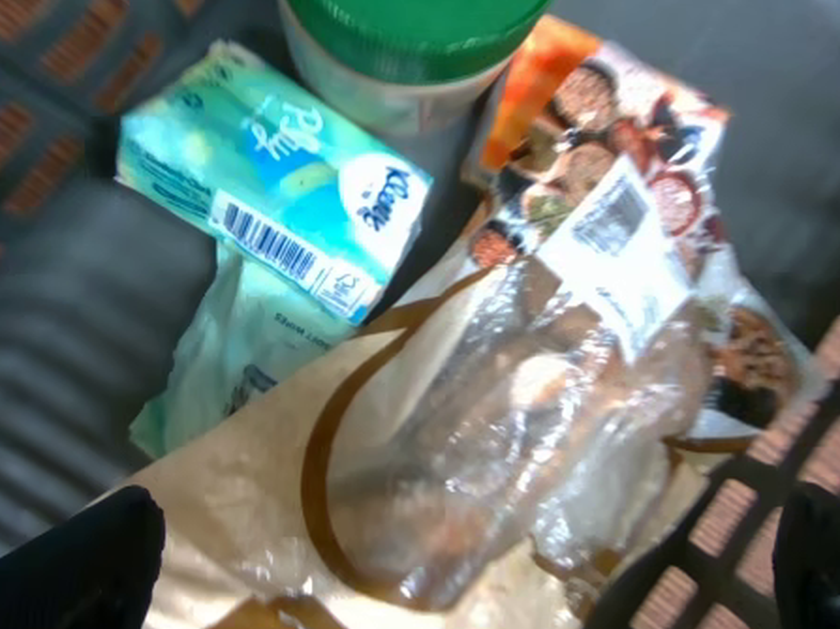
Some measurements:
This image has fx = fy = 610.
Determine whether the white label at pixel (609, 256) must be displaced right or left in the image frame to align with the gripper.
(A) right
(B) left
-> (B)
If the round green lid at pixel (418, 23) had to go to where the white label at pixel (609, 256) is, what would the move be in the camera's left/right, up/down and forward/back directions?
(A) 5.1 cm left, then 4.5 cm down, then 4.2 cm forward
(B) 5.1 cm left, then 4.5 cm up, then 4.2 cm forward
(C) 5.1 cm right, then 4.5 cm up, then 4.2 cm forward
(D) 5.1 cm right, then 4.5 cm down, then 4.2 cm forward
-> (D)
